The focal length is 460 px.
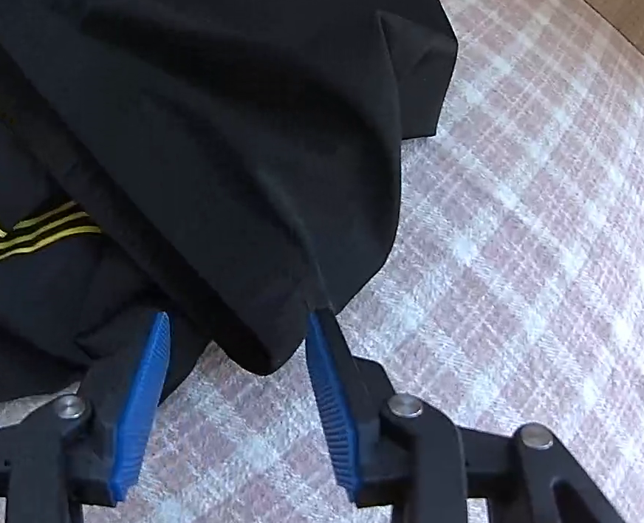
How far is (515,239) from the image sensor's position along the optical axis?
0.208 metres

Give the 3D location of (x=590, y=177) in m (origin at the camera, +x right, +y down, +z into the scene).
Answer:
(0.161, -0.042, 0.232)

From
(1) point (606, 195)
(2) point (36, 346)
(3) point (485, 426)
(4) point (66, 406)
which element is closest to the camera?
(4) point (66, 406)

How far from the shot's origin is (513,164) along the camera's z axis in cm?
22.2

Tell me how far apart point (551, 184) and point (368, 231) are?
0.411ft

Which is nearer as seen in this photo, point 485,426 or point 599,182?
point 485,426

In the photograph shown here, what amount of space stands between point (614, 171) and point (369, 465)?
0.257m

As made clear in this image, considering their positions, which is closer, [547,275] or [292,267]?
[292,267]

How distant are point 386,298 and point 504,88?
0.149 m

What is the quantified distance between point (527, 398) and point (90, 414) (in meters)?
0.180

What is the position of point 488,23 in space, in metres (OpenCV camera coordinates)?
(0.117, -0.149, 0.257)

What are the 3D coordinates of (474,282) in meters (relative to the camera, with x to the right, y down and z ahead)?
(0.069, 0.011, 0.197)

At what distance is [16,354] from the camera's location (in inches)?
5.62

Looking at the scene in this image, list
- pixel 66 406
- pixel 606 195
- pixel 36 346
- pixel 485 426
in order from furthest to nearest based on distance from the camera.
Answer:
1. pixel 606 195
2. pixel 485 426
3. pixel 36 346
4. pixel 66 406

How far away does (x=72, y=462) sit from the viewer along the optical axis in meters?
0.064

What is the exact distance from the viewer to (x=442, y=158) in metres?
0.213

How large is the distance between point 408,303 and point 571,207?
11.5 centimetres

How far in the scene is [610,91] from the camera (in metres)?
0.266

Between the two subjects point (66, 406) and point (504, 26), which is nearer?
point (66, 406)

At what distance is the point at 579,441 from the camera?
0.603 feet

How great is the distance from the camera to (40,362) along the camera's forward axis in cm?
14.5

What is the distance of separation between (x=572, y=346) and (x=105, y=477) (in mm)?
207

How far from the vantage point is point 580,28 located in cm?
27.8
